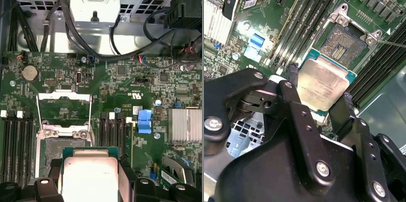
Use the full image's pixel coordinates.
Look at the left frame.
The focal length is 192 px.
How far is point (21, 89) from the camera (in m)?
0.256
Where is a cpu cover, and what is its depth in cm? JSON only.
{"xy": [75, 96], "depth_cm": 25.6}
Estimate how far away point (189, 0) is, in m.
0.189
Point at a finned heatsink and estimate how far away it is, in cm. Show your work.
Location: (186, 125)
Opposite edges: (186, 109), (186, 141)
Span in pixels = 141 - 109 = 32 px
Actual span ≈ 4.1 cm
Distance from the camera = focal length × actual span / span in pixels = 192 × 4.1 / 32 = 24.6 cm
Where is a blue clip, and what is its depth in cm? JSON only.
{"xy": [144, 120], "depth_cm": 25.0}
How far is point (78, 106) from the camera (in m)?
0.255
